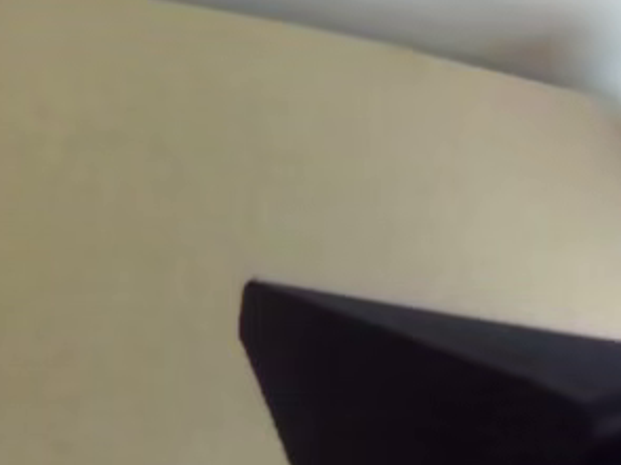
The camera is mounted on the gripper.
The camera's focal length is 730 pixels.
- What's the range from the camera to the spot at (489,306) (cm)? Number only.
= 51.1
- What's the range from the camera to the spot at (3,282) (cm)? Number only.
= 34.8
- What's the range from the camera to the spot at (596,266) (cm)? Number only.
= 60.3
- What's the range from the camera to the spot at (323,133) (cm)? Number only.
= 53.0
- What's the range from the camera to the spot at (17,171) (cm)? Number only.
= 38.9
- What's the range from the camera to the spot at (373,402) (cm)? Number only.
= 8.3
